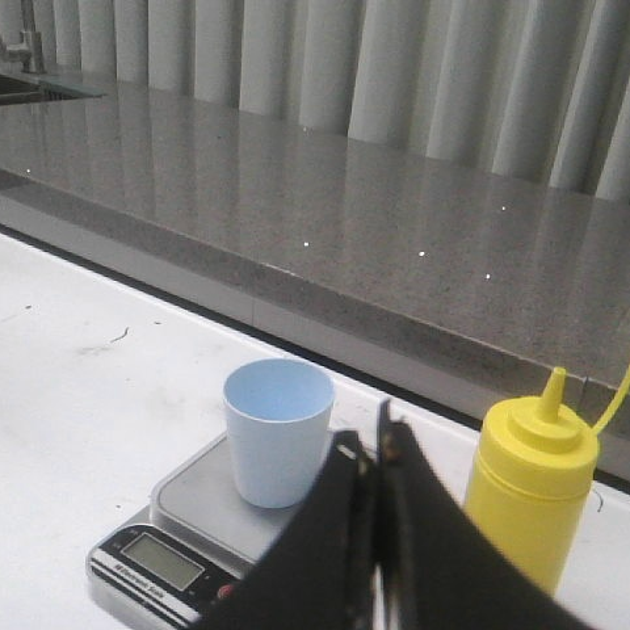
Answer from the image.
After mirroring the image horizontally, which of the two has the smaller x coordinate, the cup or the yellow bottle @ (537, 456)? Answer in JSON.
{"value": "the yellow bottle"}
To set a cup at the far left of the pair in the image, next to which object should it go, the cup or the yellow bottle @ (537, 456)? Answer in JSON.
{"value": "the cup"}
